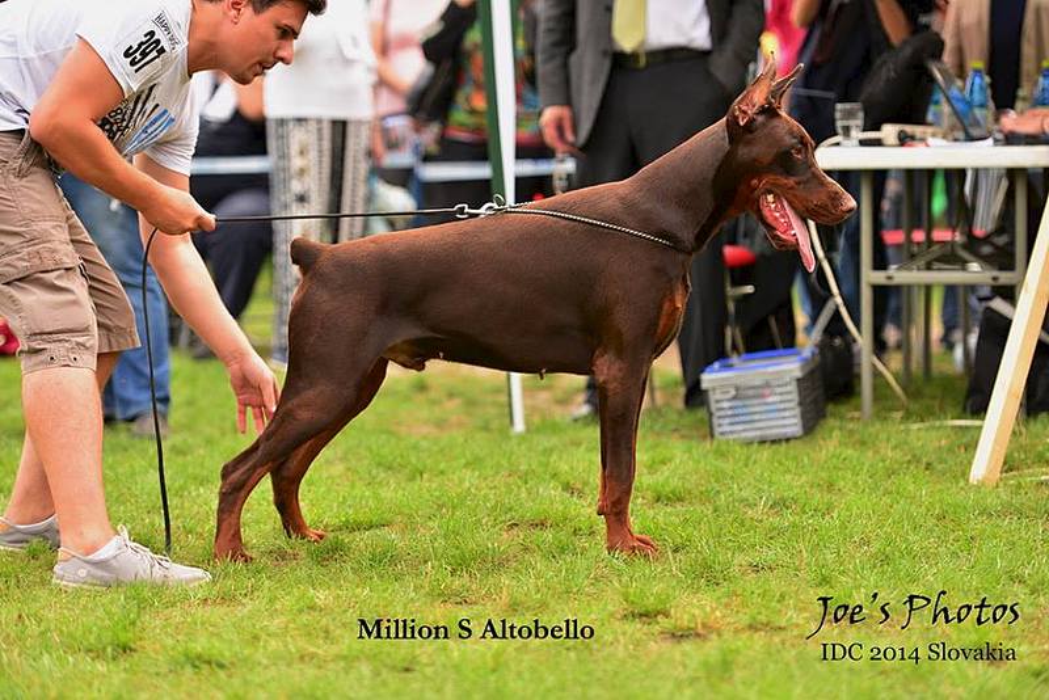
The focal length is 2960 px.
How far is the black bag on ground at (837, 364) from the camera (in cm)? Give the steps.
Edge pixels: (834, 336), (842, 400)
True span ≈ 31.0 cm
Apparent span = √((842 - 834)² + (400 - 336)²) = 64 px
Distance from the camera = focal length · true span / apparent span = 2960 · 31.0 / 64 = 1433.8 cm
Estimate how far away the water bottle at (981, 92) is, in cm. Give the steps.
Edge pixels: (973, 63), (985, 132)
True span ≈ 29.8 cm
Apparent span = √((985 - 973)² + (132 - 63)²) = 70 px
Distance from the camera = focal length · true span / apparent span = 2960 · 29.8 / 70 = 1260.1 cm
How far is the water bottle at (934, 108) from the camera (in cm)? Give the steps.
Edge pixels: (936, 85), (936, 126)
True span ≈ 18.8 cm
Apparent span = 126 - 85 = 41 px
Distance from the camera = focal length · true span / apparent span = 2960 · 18.8 / 41 = 1357.3 cm
